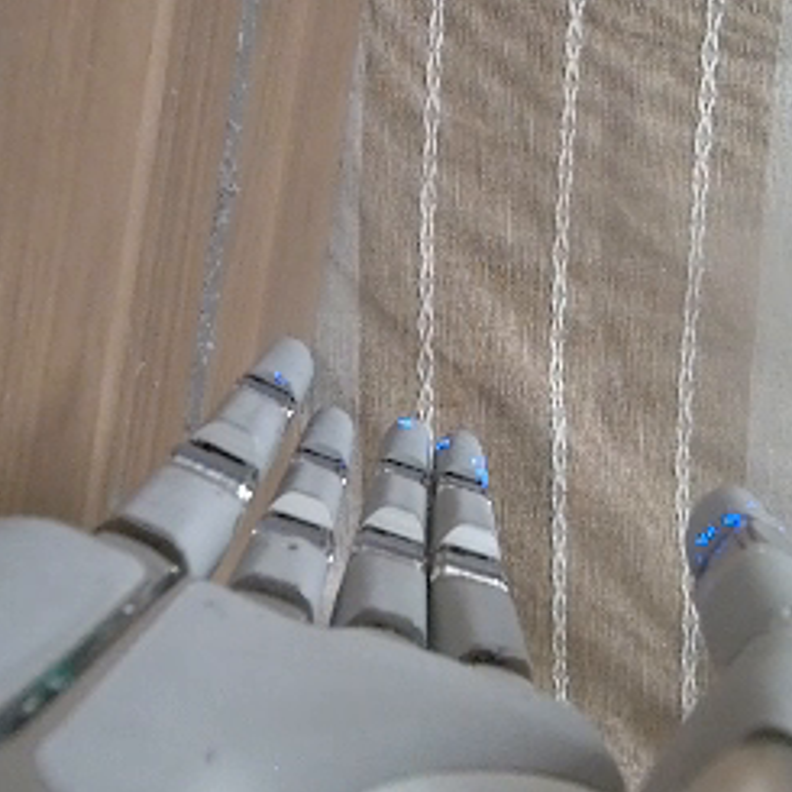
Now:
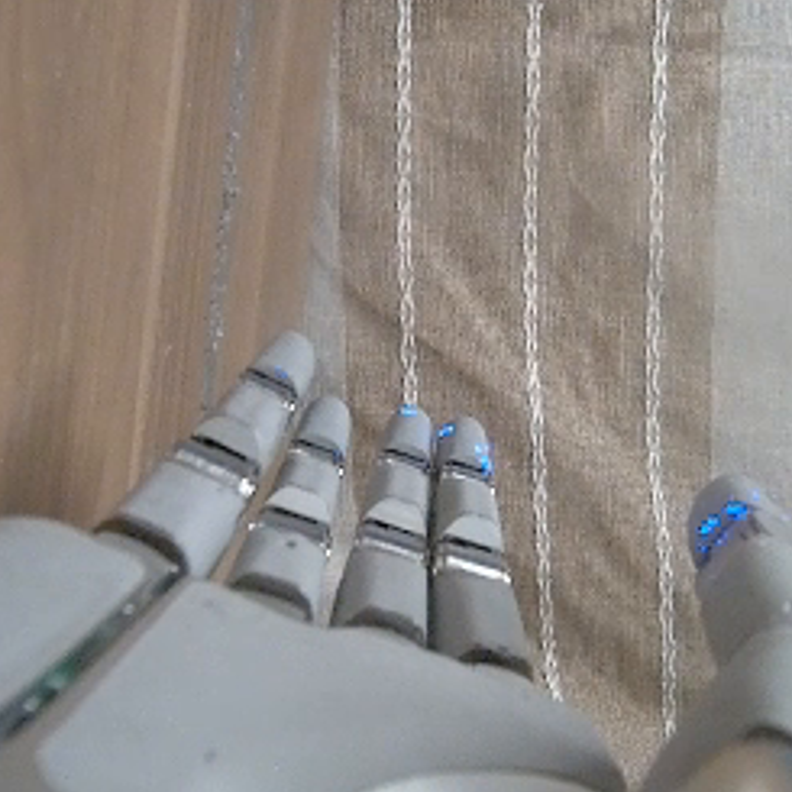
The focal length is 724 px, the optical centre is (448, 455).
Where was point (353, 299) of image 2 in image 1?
[371, 306]
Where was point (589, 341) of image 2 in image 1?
[619, 361]
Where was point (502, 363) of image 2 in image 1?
[525, 381]
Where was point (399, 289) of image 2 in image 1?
[418, 298]
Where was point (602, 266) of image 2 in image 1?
[637, 283]
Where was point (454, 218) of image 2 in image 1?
[480, 224]
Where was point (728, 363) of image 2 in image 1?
[768, 393]
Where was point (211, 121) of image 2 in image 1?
[206, 110]
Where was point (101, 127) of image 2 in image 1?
[50, 110]
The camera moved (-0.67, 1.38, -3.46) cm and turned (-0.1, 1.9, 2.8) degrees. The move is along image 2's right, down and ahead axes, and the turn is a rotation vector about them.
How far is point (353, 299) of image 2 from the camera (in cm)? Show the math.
Match in image 1: (371, 306)
Lens distortion: small, but non-square pixels can throw off triangulation
Depth ≈ 60.0 cm
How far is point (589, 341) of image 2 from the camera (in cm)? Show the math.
Match in image 1: (619, 361)
Lens distortion: small, but non-square pixels can throw off triangulation
Depth ≈ 61.9 cm
